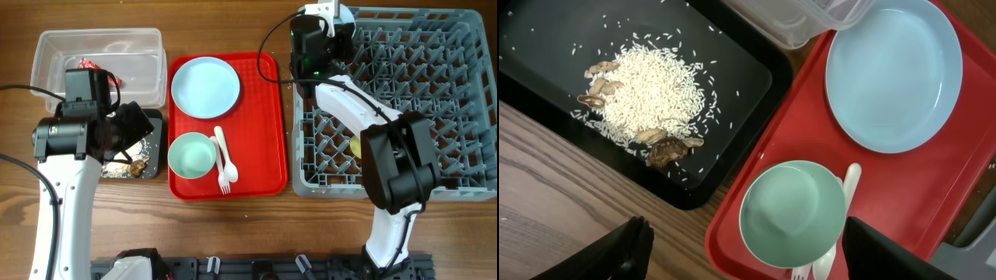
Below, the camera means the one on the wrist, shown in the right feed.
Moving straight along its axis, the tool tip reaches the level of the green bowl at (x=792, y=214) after 170 mm.
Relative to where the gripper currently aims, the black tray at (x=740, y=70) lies 8 mm to the left and 19 mm up.
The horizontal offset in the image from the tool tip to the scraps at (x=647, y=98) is 105 mm to the left.
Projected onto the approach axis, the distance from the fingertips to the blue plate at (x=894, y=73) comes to 249 mm.
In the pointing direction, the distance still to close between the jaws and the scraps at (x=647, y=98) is 184 mm.
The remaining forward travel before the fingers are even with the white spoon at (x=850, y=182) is 192 mm.
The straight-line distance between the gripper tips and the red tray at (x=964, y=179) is 402 mm.
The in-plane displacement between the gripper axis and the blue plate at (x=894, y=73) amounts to 184 mm to the right and 9 mm up.
